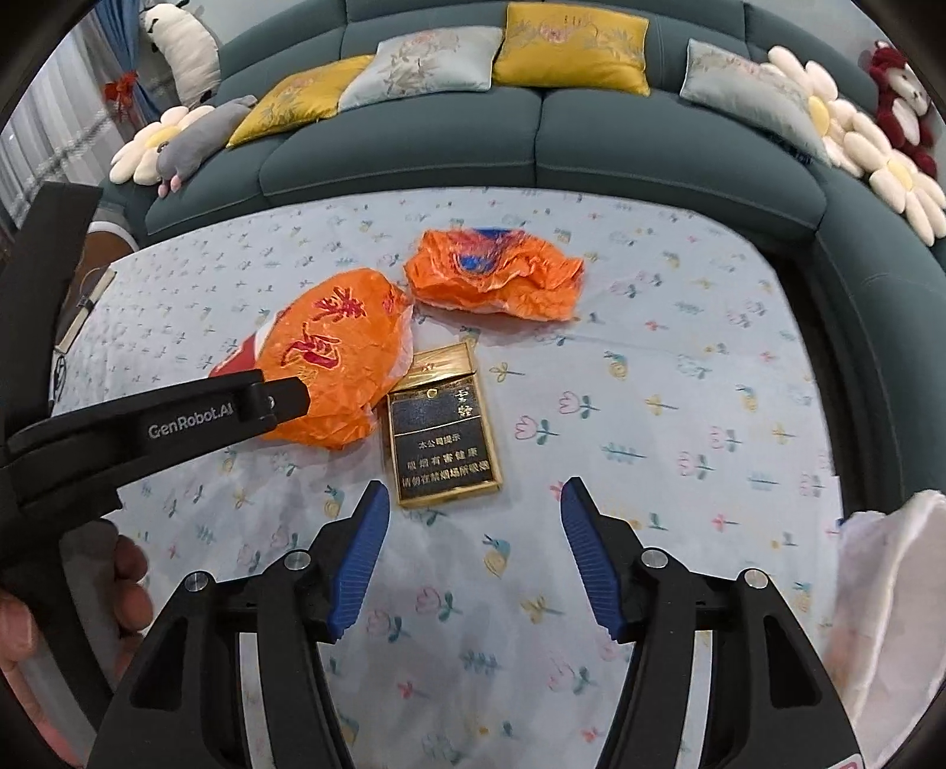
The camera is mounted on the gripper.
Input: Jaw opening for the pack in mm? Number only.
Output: 55
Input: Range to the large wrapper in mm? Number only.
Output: 189
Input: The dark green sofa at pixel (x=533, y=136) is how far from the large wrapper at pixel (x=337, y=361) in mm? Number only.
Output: 657
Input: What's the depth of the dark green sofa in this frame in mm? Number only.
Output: 580
